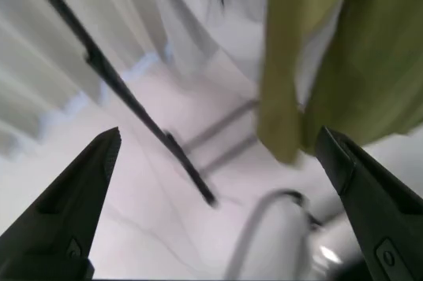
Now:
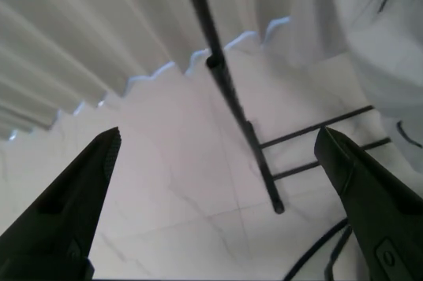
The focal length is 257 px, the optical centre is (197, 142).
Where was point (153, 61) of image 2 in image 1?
[63, 97]
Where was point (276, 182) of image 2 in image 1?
[205, 179]
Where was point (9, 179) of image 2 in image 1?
out of view
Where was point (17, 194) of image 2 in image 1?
out of view
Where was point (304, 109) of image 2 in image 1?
[212, 110]
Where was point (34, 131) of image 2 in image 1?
out of view
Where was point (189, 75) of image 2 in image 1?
[103, 104]
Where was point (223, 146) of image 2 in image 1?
[149, 160]
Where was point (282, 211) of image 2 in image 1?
[217, 204]
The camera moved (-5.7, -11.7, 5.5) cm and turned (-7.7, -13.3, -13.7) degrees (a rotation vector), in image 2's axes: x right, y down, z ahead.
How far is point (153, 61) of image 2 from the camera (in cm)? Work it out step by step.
Same point in image 1: (63, 97)
Lens distortion: small
Without the rotation = (63, 97) rotated by (7.7, 13.3, 13.7) degrees = (145, 43)
Shift in y = 43 - 61 = -18 px
Pixels from centre = 43 - 142 = -99 px
Depth = (focal length * move down - pixels from centre * move ahead) / shift = (257 * (-11.7) - (-99) * 5.5) / (-18) = (-3006.9 - (-544.5)) / (-18) = -2462.4 / (-18) = 136.8 cm
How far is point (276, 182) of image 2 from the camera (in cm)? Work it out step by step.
Same point in image 1: (205, 179)
Lens distortion: small
Without the rotation = (205, 179) rotated by (7.7, 13.3, 13.7) degrees = (260, 153)
Shift in y = 153 - 182 = -29 px
Pixels from centre = 153 - 142 = 11 px
Depth = (focal length * move down - pixels from centre * move ahead) / shift = (257 * (-11.7) - 11 * 5.5) / (-29) = (-3006.9 - 60.5) / (-29) = -3067.4 / (-29) = 105.8 cm
